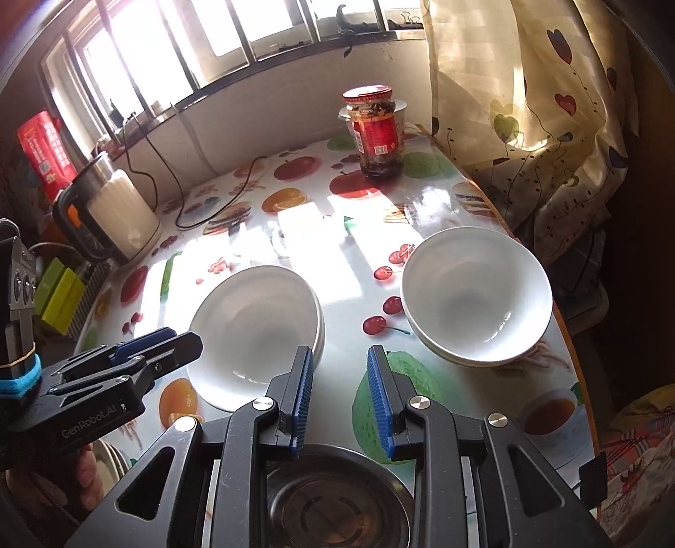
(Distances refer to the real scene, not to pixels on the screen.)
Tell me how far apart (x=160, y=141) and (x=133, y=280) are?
1.160 ft

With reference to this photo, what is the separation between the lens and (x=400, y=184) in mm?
340

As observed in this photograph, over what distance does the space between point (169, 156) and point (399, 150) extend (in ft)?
1.79

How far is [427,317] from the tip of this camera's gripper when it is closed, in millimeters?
90

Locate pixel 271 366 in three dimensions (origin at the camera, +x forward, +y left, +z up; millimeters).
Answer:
(203, 54, -66)

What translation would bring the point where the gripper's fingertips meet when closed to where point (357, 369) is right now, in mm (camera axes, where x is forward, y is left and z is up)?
(78, -16, -32)

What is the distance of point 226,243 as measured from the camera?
359 millimetres

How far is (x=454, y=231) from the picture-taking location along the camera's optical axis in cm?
18.9

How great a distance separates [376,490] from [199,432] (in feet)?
0.44

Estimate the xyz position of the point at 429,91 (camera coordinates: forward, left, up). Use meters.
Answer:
(0.425, -0.203, 0.429)

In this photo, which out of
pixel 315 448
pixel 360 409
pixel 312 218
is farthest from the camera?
pixel 312 218

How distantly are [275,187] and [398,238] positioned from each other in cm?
25.8

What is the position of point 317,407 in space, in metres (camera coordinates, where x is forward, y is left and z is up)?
(0.195, 0.017, -0.099)

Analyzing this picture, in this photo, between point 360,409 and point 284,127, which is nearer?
point 360,409

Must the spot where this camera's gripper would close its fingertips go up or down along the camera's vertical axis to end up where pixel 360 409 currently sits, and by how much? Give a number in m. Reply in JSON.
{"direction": "down", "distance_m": 0.060}

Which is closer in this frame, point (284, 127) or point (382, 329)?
point (382, 329)

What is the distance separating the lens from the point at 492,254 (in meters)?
0.18

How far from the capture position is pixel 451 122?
382 millimetres

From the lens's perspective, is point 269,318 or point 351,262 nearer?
point 269,318

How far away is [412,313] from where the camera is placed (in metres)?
0.17

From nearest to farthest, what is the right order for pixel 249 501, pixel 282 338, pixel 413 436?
pixel 249 501 < pixel 413 436 < pixel 282 338

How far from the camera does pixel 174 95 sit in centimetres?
38.8

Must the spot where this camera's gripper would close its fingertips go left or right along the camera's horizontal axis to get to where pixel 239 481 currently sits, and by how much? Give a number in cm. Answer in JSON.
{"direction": "left", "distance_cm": 2.4}

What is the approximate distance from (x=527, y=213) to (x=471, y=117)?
200mm

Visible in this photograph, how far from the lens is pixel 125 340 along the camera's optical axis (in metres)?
0.30

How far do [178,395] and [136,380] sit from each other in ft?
0.56

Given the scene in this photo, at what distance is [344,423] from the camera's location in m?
0.18
